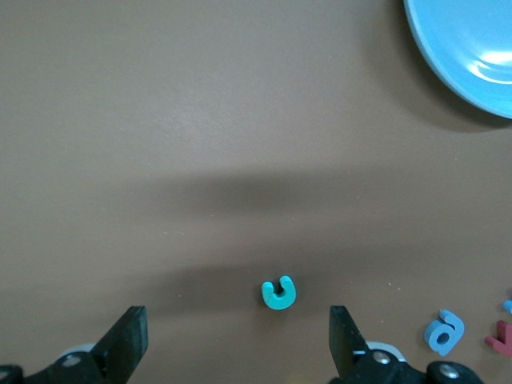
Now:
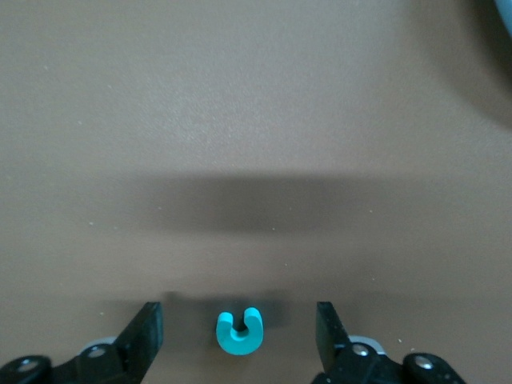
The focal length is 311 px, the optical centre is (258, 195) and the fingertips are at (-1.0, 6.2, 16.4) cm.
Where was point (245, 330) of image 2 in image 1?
[283, 291]
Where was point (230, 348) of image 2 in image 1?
[273, 305]
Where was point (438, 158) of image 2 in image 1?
[400, 153]
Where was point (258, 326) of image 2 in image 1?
[291, 287]
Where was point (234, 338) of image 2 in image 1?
[276, 298]
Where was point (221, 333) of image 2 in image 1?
[265, 295]
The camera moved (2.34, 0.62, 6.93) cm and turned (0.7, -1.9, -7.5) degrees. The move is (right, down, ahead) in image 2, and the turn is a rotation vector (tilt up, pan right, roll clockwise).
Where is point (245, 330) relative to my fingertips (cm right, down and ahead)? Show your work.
Same point in image 1: (283, 291)
Lens distortion: small
With the camera's turn undone = (283, 291) rotated by (-0.7, 1.9, 7.5) degrees = (280, 299)
Disparity in x = 280 - 245 = 35 px
Pixels from centre = 280 - 258 = 22 px
Depth = (focal length * move right - pixels from centre * move ahead) / disparity = (311 * 2.34 - 22 * 6.93) / 35 = (727.74 - 152.46) / 35 = 575.28 / 35 = 16.4 cm
Right of the camera = (x - centre x) * depth / focal length = (245 - 258) * 16.4 / 311 = -0.7 cm
Down from the camera = (y - centre y) * depth / focal length = (330 - 195) * 16.4 / 311 = 7.1 cm
From the fingertips = (right, down, depth) - fingertips = (-0.7, 7.1, 16.4) - (-1.0, 6.2, 16.4) = (0.3, 0.9, 0.0) cm
Would the fingertips close on that exact spot? yes
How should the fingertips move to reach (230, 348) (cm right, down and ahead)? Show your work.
Same point in image 1: (273, 305)
Lens distortion: small
With the camera's turn undone = (273, 305) rotated by (-0.7, 1.9, 7.5) degrees = (269, 311)
Disparity in x = 269 - 230 = 39 px
Pixels from centre = 269 - 258 = 11 px
Depth = (focal length * move right - pixels from centre * move ahead) / disparity = (311 * 2.34 - 11 * 6.93) / 39 = (727.74 - 76.23) / 39 = 651.51 / 39 = 16.7 cm
Right of the camera = (x - centre x) * depth / focal length = (230 - 258) * 16.7 / 311 = -1.5 cm
Down from the camera = (y - centre y) * depth / focal length = (348 - 195) * 16.7 / 311 = 8.2 cm
From the fingertips = (right, down, depth) - fingertips = (-1.5, 8.2, 16.7) - (-1.0, 6.2, 16.4) = (-0.5, 2.0, 0.3) cm
Would the fingertips close on that exact spot? no
